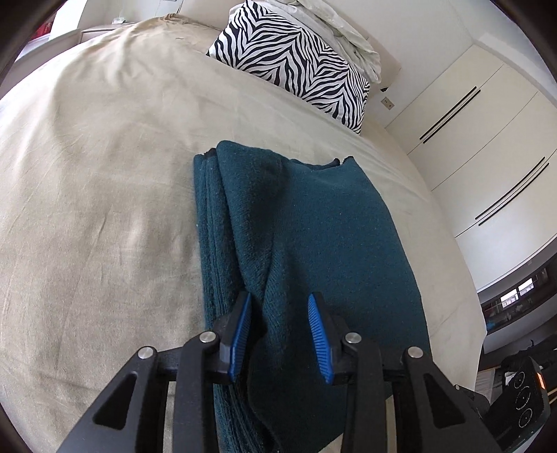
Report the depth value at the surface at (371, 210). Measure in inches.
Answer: 8.2 inches
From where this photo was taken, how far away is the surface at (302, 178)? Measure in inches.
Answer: 8.0 inches
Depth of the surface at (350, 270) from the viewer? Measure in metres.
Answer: 0.157 metres
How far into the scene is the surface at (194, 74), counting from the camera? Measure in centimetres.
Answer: 29.1 centimetres
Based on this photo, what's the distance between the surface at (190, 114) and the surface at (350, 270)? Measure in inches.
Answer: 10.2 inches
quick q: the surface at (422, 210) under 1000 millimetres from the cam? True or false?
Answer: true
